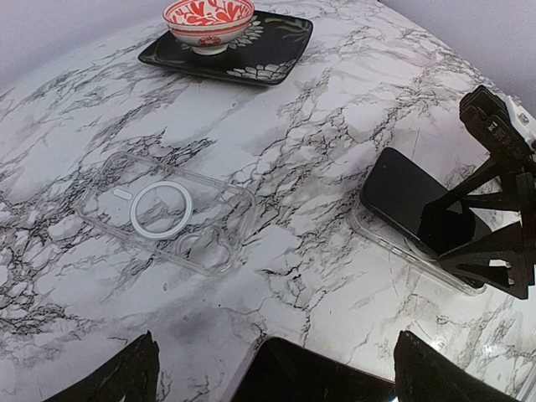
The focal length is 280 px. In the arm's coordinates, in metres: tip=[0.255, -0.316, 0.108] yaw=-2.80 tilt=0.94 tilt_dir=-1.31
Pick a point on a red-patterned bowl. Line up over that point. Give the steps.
Red-patterned bowl: pixel (190, 18)
Going straight down, the gripper lands at: (262, 352)
Error right in the picture ≈ -0.107 m
Error up in the picture ≈ 0.385 m
Picture right, in the arm's axes = (cos(yaw), sin(yaw)) = (cos(-2.80), sin(-2.80)) = (-0.942, -0.335)
Picture up, in the arm's axes = (-sin(yaw), cos(yaw)) = (0.335, -0.942)
Move = error right · picture right + error up · picture up = -0.107 · (-0.942, -0.335) + 0.385 · (0.335, -0.942) = (0.230, -0.327) m
Target = tip + move = (0.255, -0.316) + (0.230, -0.327) = (0.485, -0.643) m
Length of the move = √(0.230² + (-0.327)²) = 0.400 m
Lined up already (within 0.02 m)? 0.400 ≥ 0.02, so no
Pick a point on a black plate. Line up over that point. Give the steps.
Black plate: pixel (263, 56)
Going straight down, the gripper lands at: (262, 352)
Error right in the picture ≈ -0.003 m
Error up in the picture ≈ 0.332 m
Picture right, in the arm's axes = (cos(yaw), sin(yaw)) = (cos(-2.80), sin(-2.80)) = (-0.942, -0.335)
Picture up, in the arm's axes = (-sin(yaw), cos(yaw)) = (0.335, -0.942)
Move = error right · picture right + error up · picture up = -0.003 · (-0.942, -0.335) + 0.332 · (0.335, -0.942) = (0.114, -0.312) m
Target = tip + move = (0.255, -0.316) + (0.114, -0.312) = (0.369, -0.628) m
Length of the move = √(0.114² + (-0.312)²) = 0.332 m
Lined up already (within 0.02 m)? 0.332 ≥ 0.02, so no
